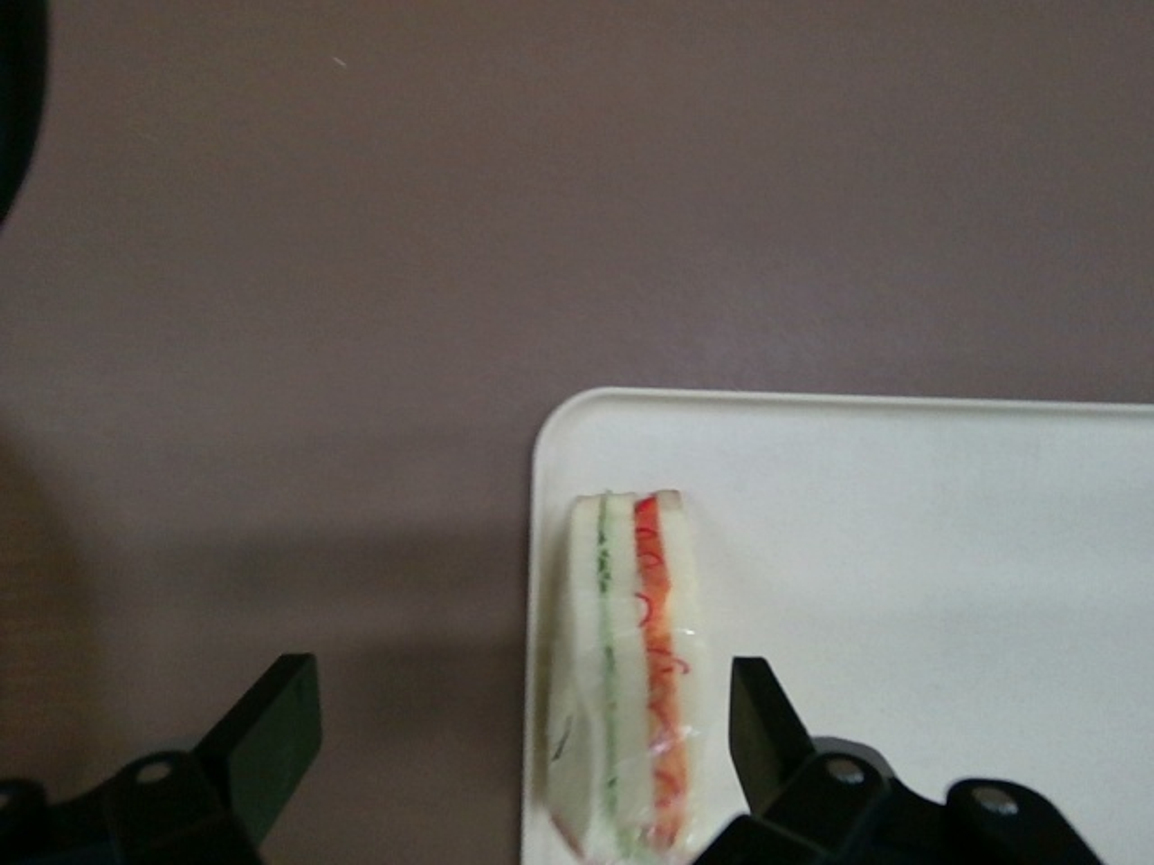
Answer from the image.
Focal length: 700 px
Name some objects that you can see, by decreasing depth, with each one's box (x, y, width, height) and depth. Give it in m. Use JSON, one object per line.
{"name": "white tray", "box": [523, 389, 631, 476], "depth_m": 0.316}
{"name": "wrapped sandwich", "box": [545, 490, 158, 375], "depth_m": 0.250}

